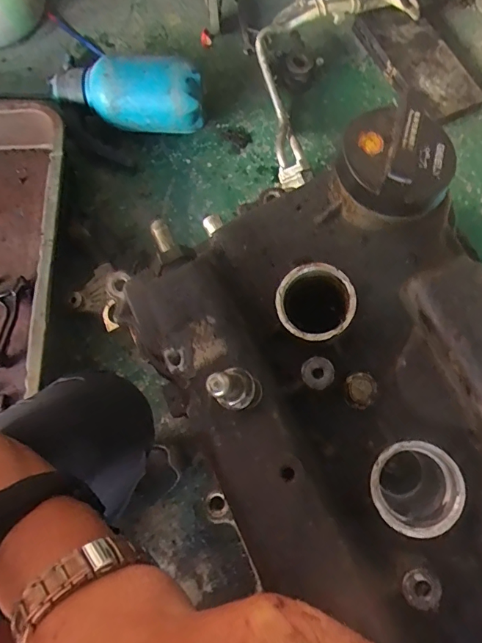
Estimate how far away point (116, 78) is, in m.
0.776
